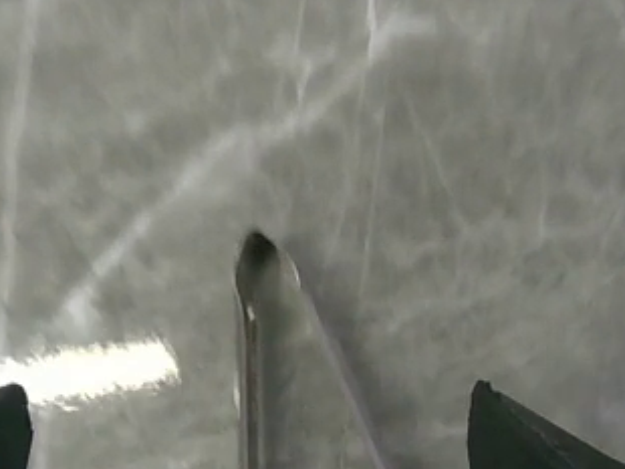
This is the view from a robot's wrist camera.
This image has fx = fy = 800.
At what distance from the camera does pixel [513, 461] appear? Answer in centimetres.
11.8 centimetres.

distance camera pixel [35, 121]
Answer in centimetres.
27.1 centimetres.

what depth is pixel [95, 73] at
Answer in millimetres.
273 millimetres.

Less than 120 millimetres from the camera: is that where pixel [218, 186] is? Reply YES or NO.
NO.

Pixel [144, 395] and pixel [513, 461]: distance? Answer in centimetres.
16.2 centimetres.

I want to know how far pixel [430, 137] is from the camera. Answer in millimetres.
264 millimetres.

